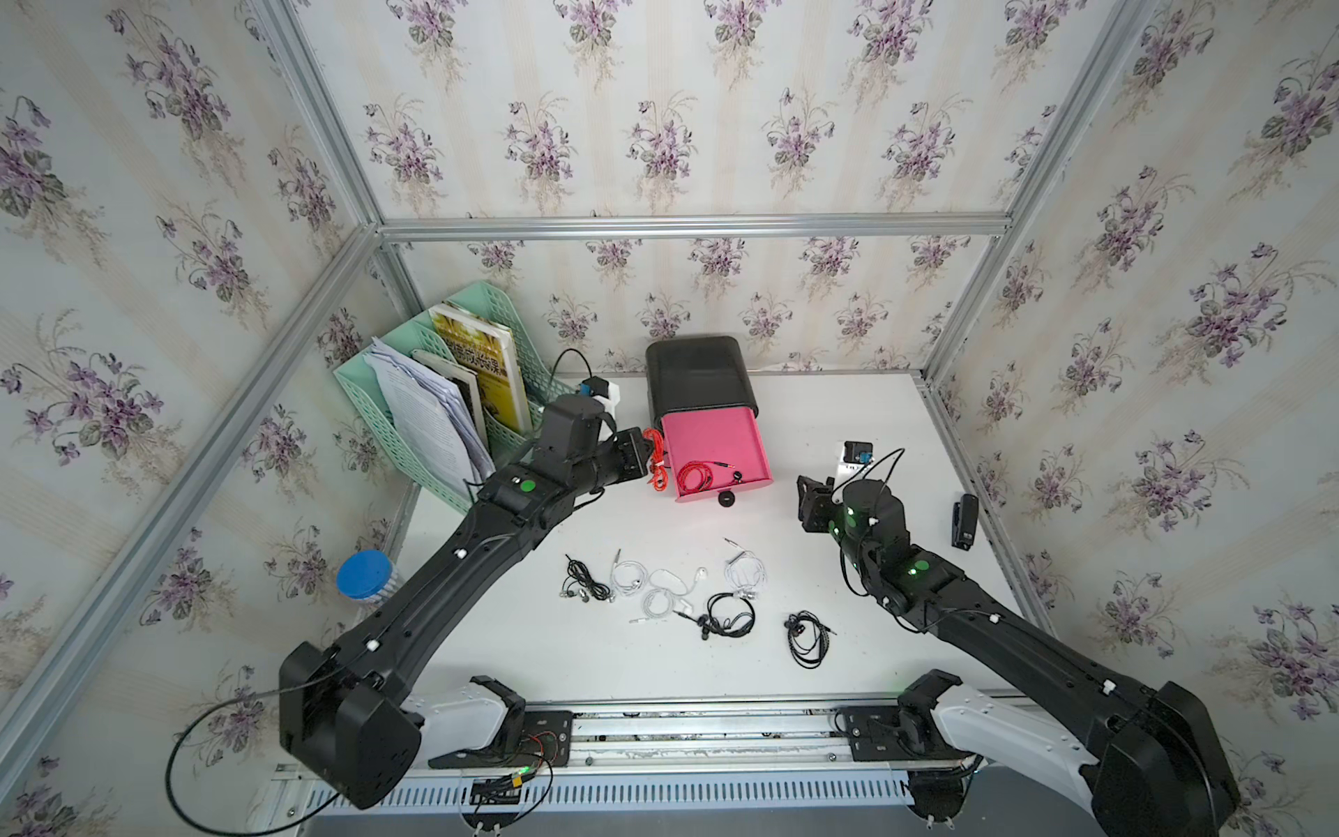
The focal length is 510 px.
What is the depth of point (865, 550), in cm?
61.3
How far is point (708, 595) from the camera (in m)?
0.890
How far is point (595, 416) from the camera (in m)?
0.577
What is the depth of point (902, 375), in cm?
125.1
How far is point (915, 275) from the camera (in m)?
1.082
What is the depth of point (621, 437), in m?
0.668
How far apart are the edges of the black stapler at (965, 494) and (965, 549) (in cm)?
10.4
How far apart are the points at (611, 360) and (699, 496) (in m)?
0.492
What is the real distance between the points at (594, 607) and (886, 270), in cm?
88.7
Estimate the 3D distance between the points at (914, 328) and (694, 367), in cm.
56.2
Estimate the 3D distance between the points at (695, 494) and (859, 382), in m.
0.589
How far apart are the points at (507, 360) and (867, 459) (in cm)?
64.4
